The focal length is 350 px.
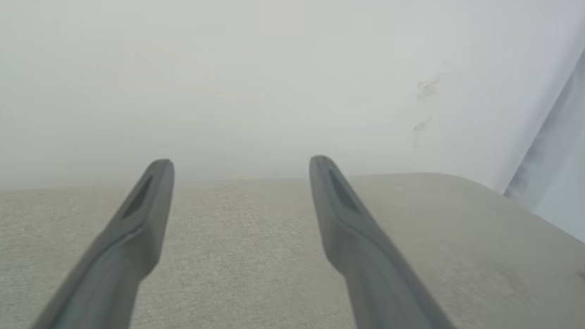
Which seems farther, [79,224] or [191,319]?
[79,224]

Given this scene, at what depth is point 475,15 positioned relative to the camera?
73.6 centimetres

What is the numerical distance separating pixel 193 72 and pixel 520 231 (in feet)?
1.656

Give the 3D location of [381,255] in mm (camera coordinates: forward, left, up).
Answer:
(71, -17, -18)

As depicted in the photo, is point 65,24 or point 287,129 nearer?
point 65,24

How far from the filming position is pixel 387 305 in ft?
0.211

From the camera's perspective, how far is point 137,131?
0.518 m

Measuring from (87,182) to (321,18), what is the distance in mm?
463

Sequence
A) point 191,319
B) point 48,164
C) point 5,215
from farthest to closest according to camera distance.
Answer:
point 48,164, point 5,215, point 191,319

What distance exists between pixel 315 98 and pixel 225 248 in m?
0.411

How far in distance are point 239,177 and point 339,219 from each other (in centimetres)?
58.3

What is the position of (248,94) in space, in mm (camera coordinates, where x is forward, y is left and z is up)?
(579, 74, 120)

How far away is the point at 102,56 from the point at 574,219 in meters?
1.298

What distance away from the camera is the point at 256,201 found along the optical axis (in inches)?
15.53

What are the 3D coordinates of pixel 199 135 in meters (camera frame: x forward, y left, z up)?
(0.571, 0.157, 0.049)

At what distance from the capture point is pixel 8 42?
0.386 meters

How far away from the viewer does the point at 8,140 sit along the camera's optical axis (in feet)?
1.438

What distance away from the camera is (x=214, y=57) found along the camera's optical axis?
1.705 ft

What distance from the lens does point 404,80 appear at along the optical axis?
0.735m

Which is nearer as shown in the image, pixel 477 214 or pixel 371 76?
pixel 477 214

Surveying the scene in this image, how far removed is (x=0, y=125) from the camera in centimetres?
42.4

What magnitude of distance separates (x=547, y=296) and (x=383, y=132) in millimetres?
467

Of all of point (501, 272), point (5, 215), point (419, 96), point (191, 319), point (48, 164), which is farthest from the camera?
point (419, 96)
